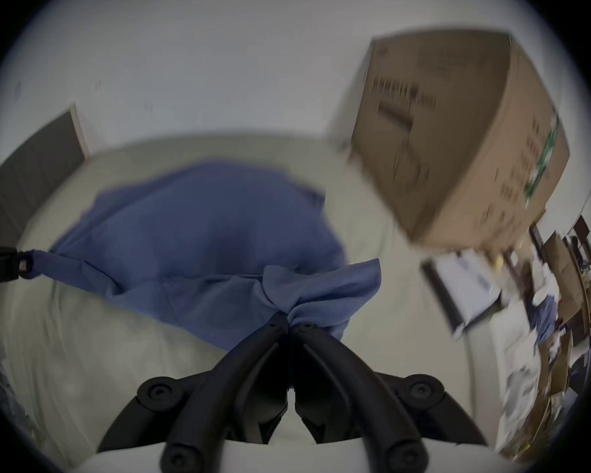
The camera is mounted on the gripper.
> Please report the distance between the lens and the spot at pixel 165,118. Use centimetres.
about 59 cm
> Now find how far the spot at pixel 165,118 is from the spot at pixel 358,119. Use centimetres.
about 84 cm
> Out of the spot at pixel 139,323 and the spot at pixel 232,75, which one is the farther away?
the spot at pixel 232,75
